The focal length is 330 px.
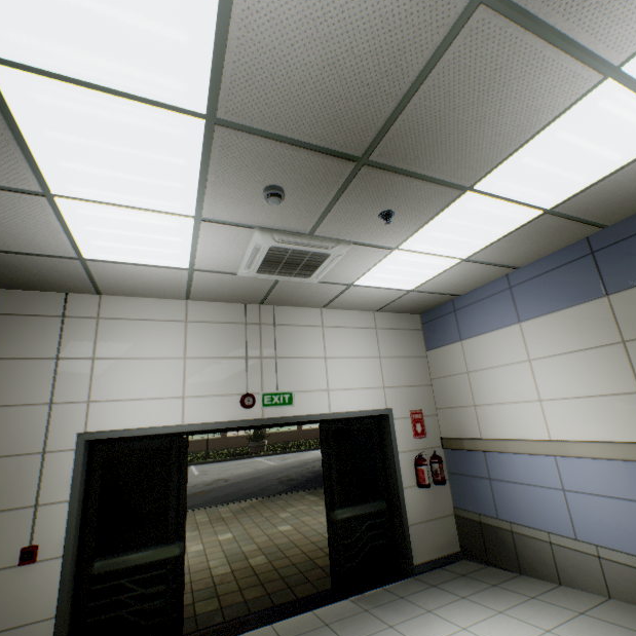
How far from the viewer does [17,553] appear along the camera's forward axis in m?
3.15

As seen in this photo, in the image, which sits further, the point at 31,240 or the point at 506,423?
the point at 506,423

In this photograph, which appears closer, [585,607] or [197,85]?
[197,85]

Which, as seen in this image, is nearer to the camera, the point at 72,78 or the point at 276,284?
the point at 72,78

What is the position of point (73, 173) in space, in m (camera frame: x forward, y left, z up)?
(2.19, 1.61, 0.95)

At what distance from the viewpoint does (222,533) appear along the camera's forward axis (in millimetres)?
7001

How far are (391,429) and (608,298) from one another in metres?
3.19

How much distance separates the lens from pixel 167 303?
14.4 ft

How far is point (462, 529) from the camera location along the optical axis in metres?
4.95

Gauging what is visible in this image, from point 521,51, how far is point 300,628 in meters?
5.22

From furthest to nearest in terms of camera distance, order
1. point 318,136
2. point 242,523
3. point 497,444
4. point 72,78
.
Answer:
point 242,523 → point 497,444 → point 318,136 → point 72,78

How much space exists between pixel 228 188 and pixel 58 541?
384 centimetres

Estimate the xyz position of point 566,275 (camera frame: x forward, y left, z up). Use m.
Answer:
(3.82, -2.89, 0.49)

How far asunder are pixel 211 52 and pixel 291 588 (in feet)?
18.8

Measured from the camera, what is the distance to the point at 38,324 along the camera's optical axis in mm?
3769

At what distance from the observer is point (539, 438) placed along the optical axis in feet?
13.1

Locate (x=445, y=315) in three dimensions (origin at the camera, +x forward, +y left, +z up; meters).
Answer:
(5.51, -2.14, 0.03)

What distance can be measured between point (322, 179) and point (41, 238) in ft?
8.14

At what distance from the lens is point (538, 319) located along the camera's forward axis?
13.4 ft

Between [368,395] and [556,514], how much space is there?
2636mm

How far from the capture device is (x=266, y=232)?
3.00 metres

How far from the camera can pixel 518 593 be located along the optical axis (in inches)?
143

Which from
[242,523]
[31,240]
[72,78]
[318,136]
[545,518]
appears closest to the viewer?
[72,78]
